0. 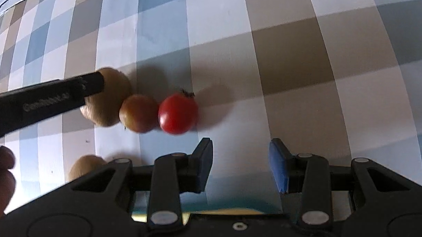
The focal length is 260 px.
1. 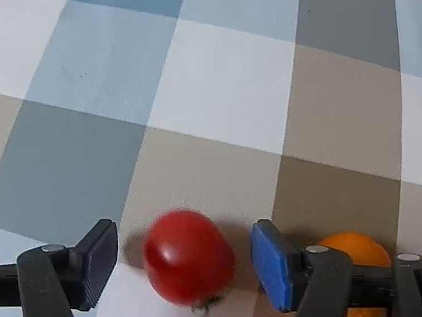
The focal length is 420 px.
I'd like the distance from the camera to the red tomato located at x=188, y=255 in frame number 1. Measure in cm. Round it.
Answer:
14
